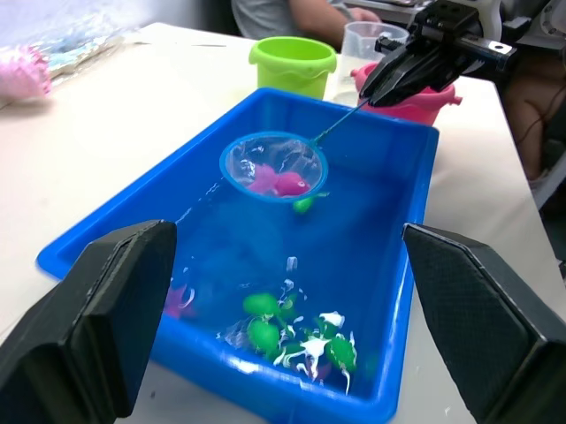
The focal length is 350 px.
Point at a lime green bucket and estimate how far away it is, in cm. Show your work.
Position in the image: (294, 64)
Endpoints: (249, 56), (331, 72)
Size in the image = sqrt((331 - 249)^2 + (72 - 56)^2) = 84 px
Actual size: about 11.3 cm
Distance from the camera = focal length * actual size / size in the image = 350 * 11.3 / 84 = 47.1 cm
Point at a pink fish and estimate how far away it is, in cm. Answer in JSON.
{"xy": [175, 308], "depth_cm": 24.3}
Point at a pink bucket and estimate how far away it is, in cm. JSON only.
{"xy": [431, 103], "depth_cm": 34.9}
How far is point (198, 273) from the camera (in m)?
0.267
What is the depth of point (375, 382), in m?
0.155
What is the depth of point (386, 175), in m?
0.367
